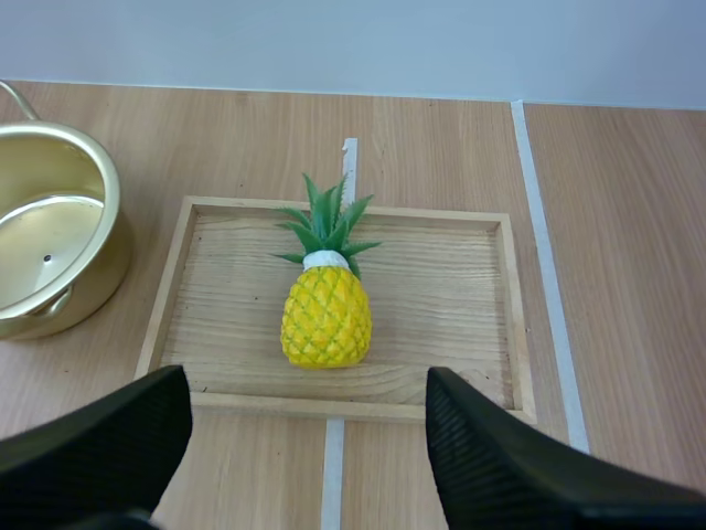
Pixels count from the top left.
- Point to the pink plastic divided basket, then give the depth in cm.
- I'd need a view that shows the pink plastic divided basket, and this one doesn't.
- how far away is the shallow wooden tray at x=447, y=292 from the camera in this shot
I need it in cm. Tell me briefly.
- Roughly 32.6 cm from the viewpoint.
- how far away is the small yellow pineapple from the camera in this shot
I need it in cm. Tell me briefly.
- Close to 25.4 cm.
